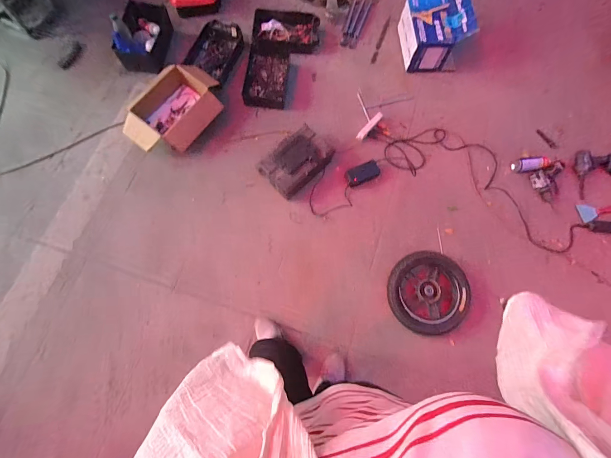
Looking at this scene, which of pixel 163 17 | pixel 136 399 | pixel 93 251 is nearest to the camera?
pixel 136 399

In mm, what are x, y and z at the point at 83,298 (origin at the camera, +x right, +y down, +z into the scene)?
(-981, 307, 1322)

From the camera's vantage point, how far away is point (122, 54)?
1499 millimetres

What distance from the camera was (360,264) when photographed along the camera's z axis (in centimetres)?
136.4

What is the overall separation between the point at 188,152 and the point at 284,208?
1.866ft

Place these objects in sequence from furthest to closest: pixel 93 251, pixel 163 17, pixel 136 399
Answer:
pixel 163 17 → pixel 93 251 → pixel 136 399

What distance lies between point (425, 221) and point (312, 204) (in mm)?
560

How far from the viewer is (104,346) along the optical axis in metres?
1.280

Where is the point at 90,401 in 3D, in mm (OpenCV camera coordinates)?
(-881, 707, 1224)

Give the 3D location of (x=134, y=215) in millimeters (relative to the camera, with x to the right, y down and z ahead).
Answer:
(-817, -64, 1431)

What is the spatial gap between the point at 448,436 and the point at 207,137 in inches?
62.39

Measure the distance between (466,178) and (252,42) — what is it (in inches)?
53.43

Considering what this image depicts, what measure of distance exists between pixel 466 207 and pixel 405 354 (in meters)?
0.786

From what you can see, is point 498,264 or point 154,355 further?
point 498,264

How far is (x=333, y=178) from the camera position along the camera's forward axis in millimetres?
1460

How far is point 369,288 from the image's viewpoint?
133.7 cm

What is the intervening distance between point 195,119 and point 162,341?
106.6cm

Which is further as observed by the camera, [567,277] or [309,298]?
[567,277]

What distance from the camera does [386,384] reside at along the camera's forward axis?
120.1cm

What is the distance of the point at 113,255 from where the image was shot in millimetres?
1381

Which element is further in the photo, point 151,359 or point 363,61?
point 363,61

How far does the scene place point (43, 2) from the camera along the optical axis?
5.776 ft

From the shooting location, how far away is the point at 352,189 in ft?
4.798
